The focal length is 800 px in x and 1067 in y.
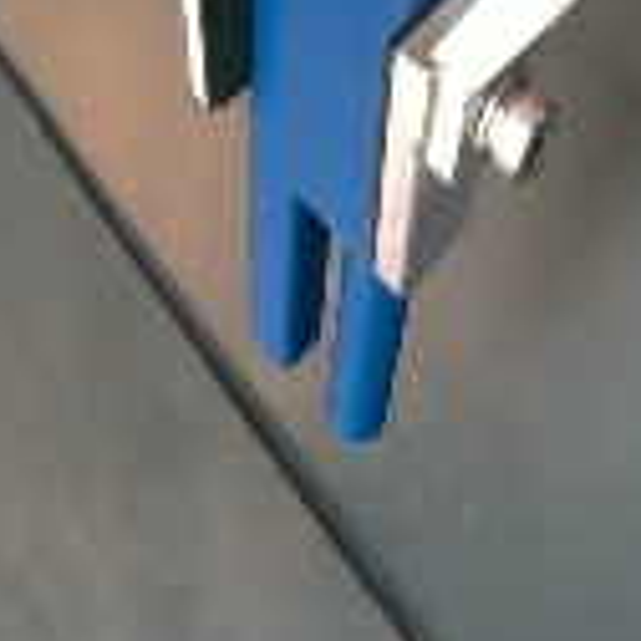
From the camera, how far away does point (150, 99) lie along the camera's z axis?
426 mm

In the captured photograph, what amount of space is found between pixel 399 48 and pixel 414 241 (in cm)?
2.8

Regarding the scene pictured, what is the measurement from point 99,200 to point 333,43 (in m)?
0.348

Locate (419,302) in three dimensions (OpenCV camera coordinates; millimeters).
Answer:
(44, -6, 354)

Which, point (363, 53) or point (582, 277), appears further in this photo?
point (582, 277)

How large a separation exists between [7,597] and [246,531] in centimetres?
11.5

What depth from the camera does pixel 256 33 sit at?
14.5cm

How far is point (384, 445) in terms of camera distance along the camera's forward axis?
0.370 metres

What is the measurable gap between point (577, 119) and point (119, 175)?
0.251 metres

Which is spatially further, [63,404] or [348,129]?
[63,404]

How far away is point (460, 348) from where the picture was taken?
34.6 cm

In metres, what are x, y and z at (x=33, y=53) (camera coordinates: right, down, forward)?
(-0.175, -0.122, 0.472)

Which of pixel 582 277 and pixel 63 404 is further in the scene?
pixel 63 404

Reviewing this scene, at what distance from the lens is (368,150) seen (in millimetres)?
136

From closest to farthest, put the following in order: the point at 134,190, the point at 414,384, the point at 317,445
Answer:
1. the point at 414,384
2. the point at 317,445
3. the point at 134,190

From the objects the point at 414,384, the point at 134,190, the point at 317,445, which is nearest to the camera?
the point at 414,384

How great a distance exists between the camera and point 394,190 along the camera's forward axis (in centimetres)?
12.1

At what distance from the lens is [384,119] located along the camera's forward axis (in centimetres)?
12.1

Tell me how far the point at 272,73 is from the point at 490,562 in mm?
244

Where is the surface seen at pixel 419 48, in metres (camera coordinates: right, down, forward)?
(0.013, -0.027, 0.105)

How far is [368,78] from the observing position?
128 millimetres

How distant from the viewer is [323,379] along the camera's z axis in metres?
0.385

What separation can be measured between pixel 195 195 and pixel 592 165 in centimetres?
20.1
